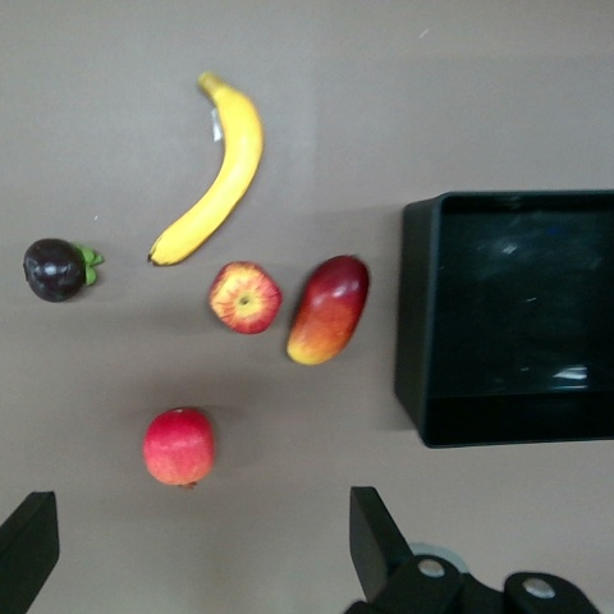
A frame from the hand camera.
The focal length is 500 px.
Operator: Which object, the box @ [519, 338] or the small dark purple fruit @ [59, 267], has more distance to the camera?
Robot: the box
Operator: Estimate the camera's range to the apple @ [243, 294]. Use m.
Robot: approx. 0.472 meters
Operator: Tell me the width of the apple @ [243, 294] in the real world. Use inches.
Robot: approx. 2.8 inches
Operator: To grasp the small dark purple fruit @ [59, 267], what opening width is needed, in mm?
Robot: approx. 67 millimeters
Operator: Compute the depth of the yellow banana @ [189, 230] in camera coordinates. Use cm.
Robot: approx. 48.2 centimeters
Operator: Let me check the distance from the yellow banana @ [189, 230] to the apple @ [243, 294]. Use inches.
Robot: approx. 3.2 inches
